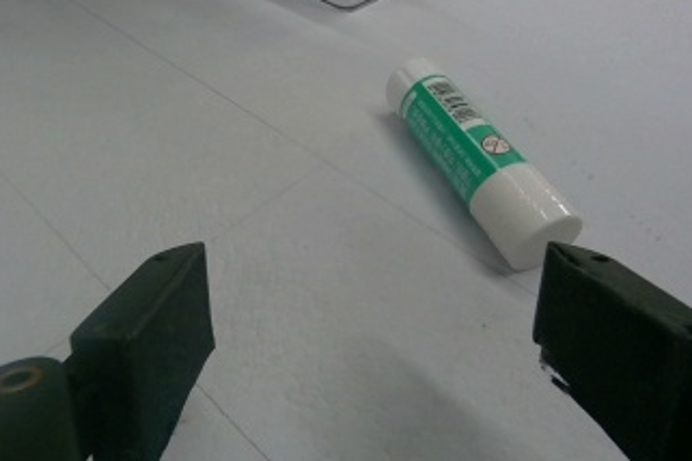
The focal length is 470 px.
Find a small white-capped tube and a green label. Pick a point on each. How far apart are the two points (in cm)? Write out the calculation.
Small white-capped tube: at (524, 214), depth ≈ 14.5 cm
Green label: at (471, 151), depth ≈ 16.2 cm
Offset across the image ≈ 2.6 cm
Depth offset = 16.2 − 14.5 = 1.7 cm
Straight-line distance = √(offset across the image² + depth offset²) = √(2.6² + 1.7²) = 3.1 cm
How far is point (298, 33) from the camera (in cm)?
25.4
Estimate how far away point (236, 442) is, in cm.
12.0
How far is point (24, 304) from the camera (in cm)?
14.2
